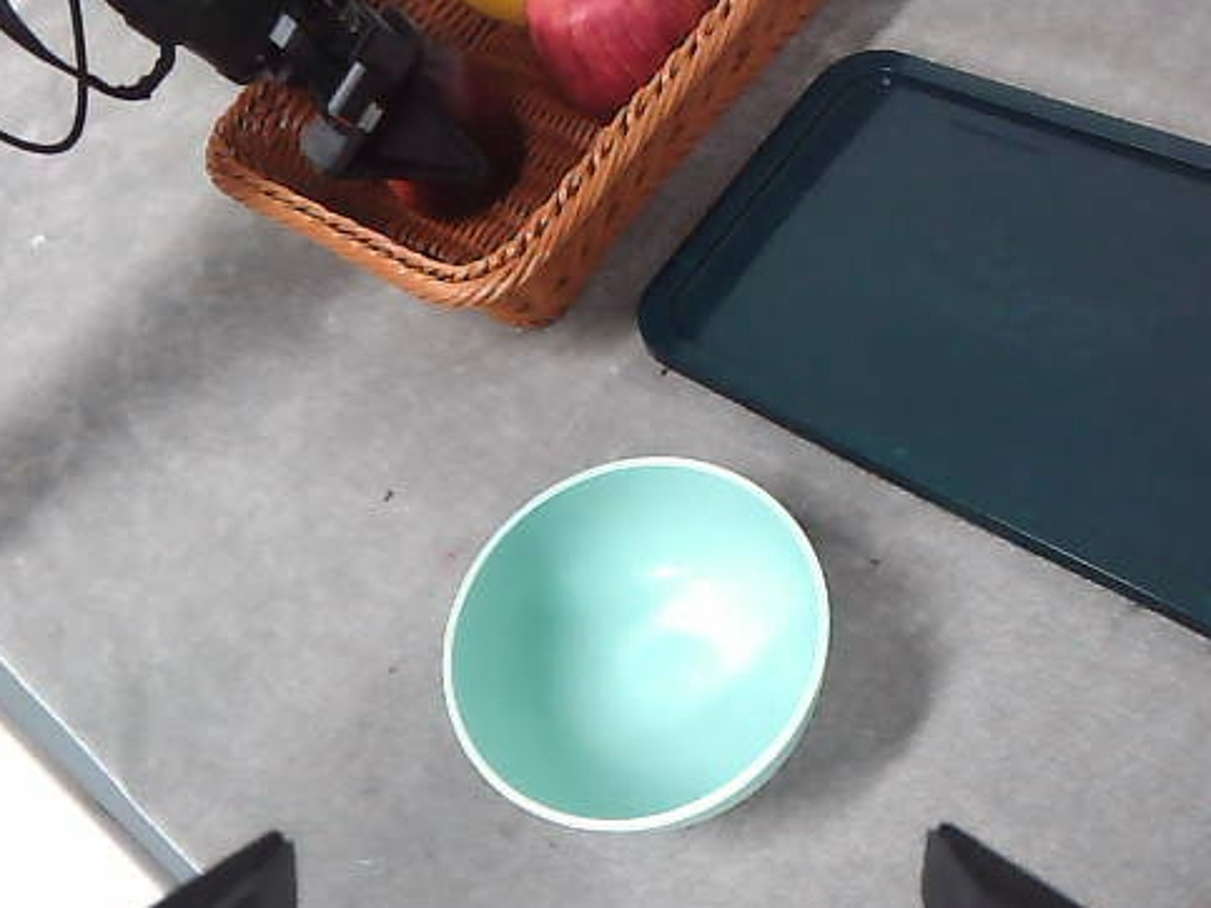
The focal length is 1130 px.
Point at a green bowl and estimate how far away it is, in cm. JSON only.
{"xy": [635, 635], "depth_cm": 39.3}
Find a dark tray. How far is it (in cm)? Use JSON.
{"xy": [1099, 332], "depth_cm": 38.8}
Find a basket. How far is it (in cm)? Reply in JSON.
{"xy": [520, 259], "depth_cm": 40.7}
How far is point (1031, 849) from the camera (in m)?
0.329
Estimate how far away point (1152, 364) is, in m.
0.377
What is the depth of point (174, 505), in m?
0.492
